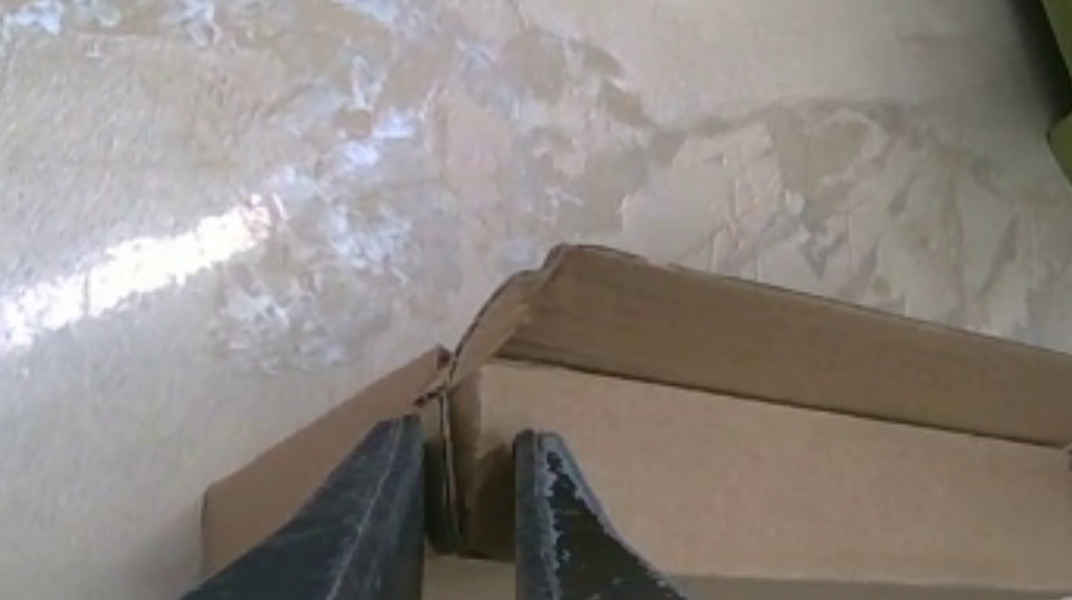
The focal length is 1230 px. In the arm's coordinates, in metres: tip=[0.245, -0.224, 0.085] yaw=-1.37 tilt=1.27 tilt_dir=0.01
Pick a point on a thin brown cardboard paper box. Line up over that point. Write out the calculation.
Thin brown cardboard paper box: at (840, 472)
Going straight down, the gripper lands at: (468, 457)
Gap right in the image ≈ 0.059 m
Gap up in the image ≈ 0.003 m
Image right, in the arm's axes = (cos(yaw), sin(yaw)) = (cos(-1.37), sin(-1.37)) = (0.199, -0.980)
Image up, in the arm's axes = (-sin(yaw), cos(yaw)) = (0.980, 0.199)
Move = gap right × image right + gap up × image up = 0.059 × (0.199, -0.980) + 0.003 × (0.980, 0.199) = (0.015, -0.057) m
New position = tip + move = (0.245, -0.224) + (0.015, -0.057) = (0.260, -0.281) m
Length of the move = √(0.015² + (-0.057)²) = 0.059 m
Lined up to begin with (within 0.02 m)? 0.059 ≥ 0.02, so no
